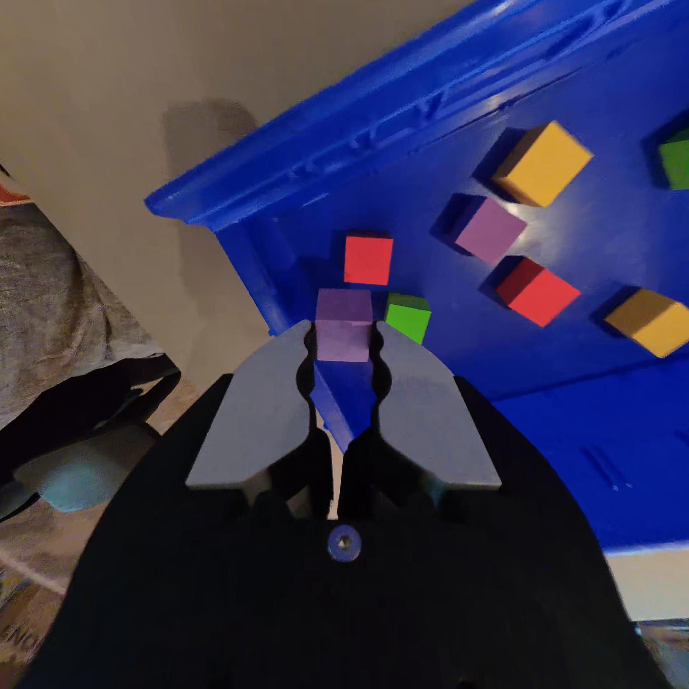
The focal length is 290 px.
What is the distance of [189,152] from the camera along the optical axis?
168mm

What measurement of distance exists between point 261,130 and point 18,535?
132.10 inches

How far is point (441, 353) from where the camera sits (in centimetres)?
21.1

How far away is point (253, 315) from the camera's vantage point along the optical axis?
0.701ft

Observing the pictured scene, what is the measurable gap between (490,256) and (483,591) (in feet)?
0.484

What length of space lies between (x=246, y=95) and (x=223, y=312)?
5.14 inches

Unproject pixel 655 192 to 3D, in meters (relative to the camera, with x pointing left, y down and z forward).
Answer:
(-0.164, -0.081, 0.153)

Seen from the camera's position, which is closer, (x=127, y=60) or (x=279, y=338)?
(x=279, y=338)

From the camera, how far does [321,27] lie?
5.42 inches

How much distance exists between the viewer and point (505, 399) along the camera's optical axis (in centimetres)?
22.3

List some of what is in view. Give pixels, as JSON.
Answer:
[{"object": "blue bin", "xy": [373, 156]}]

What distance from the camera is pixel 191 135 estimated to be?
0.537 ft

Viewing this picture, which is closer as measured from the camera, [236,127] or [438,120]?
[438,120]

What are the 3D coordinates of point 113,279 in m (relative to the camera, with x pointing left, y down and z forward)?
(0.168, -0.048, 0.210)

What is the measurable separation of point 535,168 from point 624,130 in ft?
0.188

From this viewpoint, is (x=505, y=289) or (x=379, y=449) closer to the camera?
(x=379, y=449)

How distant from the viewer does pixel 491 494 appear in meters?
0.062

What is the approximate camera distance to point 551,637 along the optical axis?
0.133 feet
